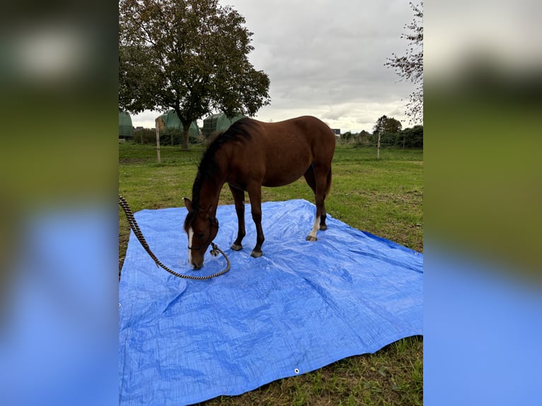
Relative to the camera, the brown horse near <254, 171> sits at a depth of 3.19 m.
